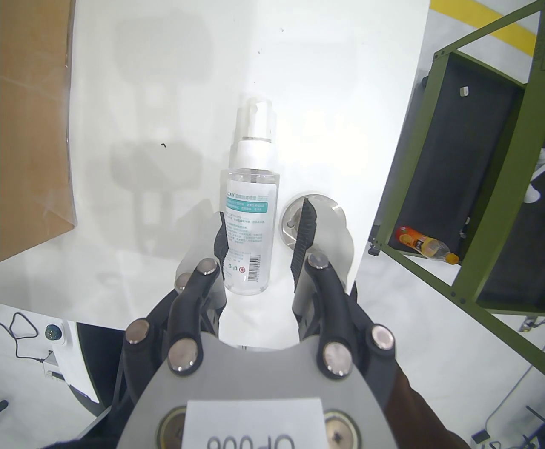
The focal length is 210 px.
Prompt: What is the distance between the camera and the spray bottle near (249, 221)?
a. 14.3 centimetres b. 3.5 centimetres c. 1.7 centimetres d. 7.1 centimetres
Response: a

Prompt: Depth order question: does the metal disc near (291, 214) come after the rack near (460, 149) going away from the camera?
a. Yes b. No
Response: b

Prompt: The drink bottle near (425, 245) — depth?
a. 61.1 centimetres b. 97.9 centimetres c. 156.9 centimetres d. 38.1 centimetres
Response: a

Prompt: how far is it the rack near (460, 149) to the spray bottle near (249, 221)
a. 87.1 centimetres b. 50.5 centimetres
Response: a

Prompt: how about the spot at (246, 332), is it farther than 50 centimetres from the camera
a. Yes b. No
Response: b

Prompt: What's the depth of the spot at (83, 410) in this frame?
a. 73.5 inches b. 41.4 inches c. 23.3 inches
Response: b

